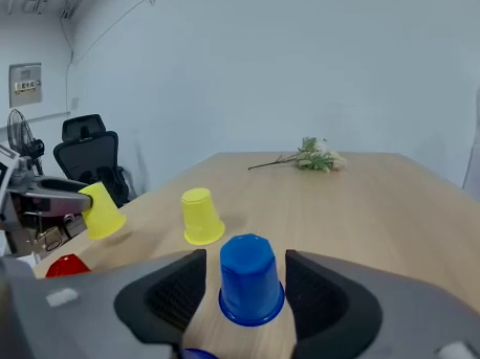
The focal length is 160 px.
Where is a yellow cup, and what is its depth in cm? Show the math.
Pixel: (204, 227)
Edges: (184, 218), (217, 215)
Size in the image = √((217 - 184)² + (218 - 215)²) = 33 px
True size ≈ 5.4 cm
Distance = focal length · true size / size in the image = 160 · 5.4 / 33 = 26.2 cm
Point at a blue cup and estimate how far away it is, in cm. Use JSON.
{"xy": [251, 292], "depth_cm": 11.2}
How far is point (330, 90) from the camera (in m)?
0.72
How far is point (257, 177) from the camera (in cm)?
50.1
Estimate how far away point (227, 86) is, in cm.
88.0
